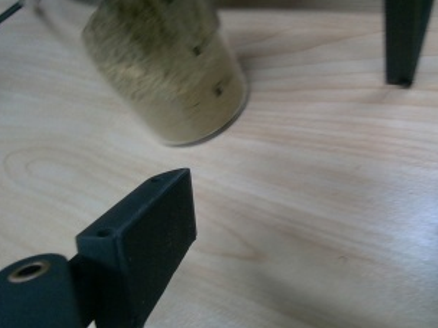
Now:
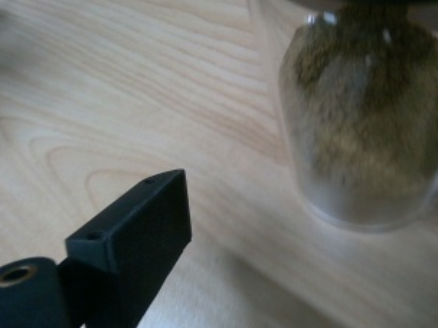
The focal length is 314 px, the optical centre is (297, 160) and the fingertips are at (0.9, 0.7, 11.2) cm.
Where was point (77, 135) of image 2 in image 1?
[1, 133]
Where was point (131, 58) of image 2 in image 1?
[50, 73]
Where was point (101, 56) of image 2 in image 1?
[25, 78]
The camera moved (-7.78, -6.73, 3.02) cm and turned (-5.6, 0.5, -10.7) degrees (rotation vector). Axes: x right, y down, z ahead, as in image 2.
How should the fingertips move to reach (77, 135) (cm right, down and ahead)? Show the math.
In image 1: (1, 133)
Lens distortion: small
Corrected for the turn = (1, 133) rotated by (5.6, -0.5, 10.7) degrees = (3, 45)
Disparity in y = 45 - 135 = -90 px
Pixels from centre = 45 - 160 = -115 px
Depth = (focal length · move down - pixels from centre · move ahead) / disparity = (314 · (-6.73) - (-115) · 3.02) / (-90) = (-2113.22 - (-347.3)) / (-90) = -1765.92 / (-90) = 19.6 cm
Right of the camera ≈ -13.9 cm
Down from the camera ≈ -1.6 cm
From the fingertips = (right, down, depth) - fingertips = (-13.9, -1.6, 19.6) - (0.9, 0.7, 11.2) = (-14.8, -2.3, 8.4) cm
Between the fingers? no
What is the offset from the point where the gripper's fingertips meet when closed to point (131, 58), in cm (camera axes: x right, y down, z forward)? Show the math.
In image 1: (50, 73)
Lens distortion: small
Corrected for the turn = (50, 73) rotated by (5.6, -0.5, 10.7) degrees = (60, -9)
Disparity in x = 60 - 131 = -71 px
Pixels from centre = 60 - 297 = -237 px
Depth = (focal length · move right - pixels from centre · move ahead) / disparity = (314 · (-7.78) - (-237) · 3.02) / (-71) = (-2442.92 - (-715.74)) / (-71) = -1727.18 / (-71) = 24.3 cm
Right of the camera ≈ -13.0 cm
Down from the camera ≈ -8.0 cm
From the fingertips = (right, down, depth) - fingertips = (-13.0, -8.0, 24.3) - (0.9, 0.7, 11.2) = (-13.9, -8.7, 13.1) cm
Between the fingers? no
